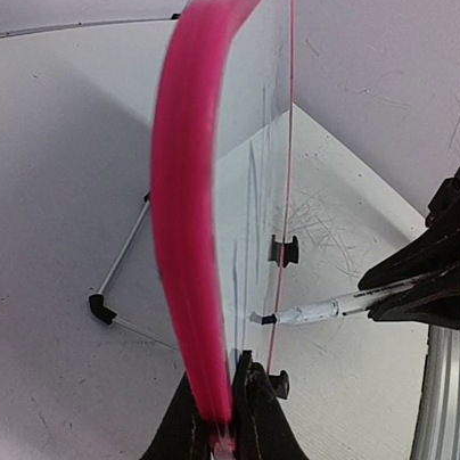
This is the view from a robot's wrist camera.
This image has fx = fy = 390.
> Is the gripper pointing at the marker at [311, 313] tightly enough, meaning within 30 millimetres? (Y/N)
N
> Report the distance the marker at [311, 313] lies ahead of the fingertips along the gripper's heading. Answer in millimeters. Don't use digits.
fifty-six millimetres
